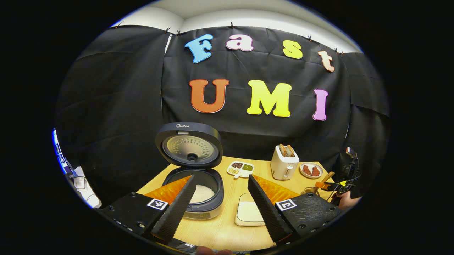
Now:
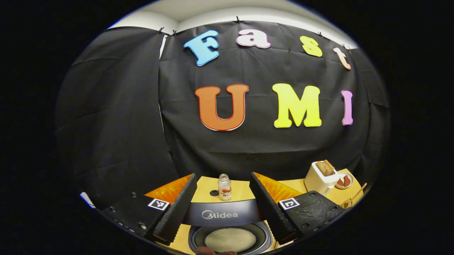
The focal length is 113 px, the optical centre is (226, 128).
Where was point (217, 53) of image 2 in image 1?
[209, 54]
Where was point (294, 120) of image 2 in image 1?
[264, 110]
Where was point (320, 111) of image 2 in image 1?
[290, 104]
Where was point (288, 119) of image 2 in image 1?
[259, 108]
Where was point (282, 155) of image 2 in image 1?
[252, 136]
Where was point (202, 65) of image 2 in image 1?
[197, 62]
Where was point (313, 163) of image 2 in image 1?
[277, 146]
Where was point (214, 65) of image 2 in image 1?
[205, 63]
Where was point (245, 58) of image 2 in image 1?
[230, 59]
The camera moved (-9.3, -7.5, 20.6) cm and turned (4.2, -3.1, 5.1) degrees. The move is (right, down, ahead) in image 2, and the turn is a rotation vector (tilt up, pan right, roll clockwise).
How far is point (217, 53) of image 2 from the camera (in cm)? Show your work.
Same point in image 1: (209, 54)
Lens distortion: too large to triangulate
Depth: about 56.7 cm
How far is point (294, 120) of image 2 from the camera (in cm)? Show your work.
Same point in image 1: (264, 110)
Lens distortion: too large to triangulate
Depth: about 58.4 cm
